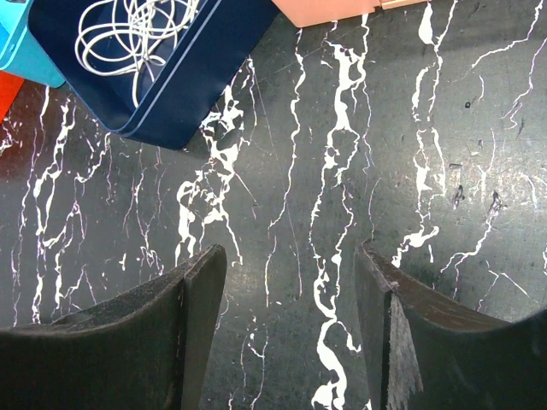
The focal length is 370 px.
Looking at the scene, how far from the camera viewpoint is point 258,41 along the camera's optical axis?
0.300 meters

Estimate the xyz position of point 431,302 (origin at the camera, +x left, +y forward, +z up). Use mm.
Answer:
(-36, 82, -22)

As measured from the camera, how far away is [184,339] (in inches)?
3.91

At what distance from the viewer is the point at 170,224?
0.337m

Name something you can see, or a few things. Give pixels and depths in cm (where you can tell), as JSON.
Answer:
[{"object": "bare tabletop", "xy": [473, 171], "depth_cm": 21.6}, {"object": "navy tray", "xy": [191, 85], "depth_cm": 29.0}, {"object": "whitish cables", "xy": [127, 34]}]

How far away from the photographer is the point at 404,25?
24.2cm

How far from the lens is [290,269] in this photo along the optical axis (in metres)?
0.275

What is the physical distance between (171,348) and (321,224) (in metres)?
0.185

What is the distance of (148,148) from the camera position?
0.355 meters

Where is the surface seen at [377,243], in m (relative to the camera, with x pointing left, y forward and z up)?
(-0.070, 0.244, -0.026)

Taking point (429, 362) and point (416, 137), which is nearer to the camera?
point (429, 362)

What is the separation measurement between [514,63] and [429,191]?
9.0 cm

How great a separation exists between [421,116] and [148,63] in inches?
10.03

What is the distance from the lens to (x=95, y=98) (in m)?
0.328

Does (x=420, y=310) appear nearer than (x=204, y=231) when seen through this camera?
Yes

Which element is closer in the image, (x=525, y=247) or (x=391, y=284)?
(x=391, y=284)

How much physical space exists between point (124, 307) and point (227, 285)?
22.1cm

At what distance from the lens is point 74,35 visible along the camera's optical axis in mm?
385
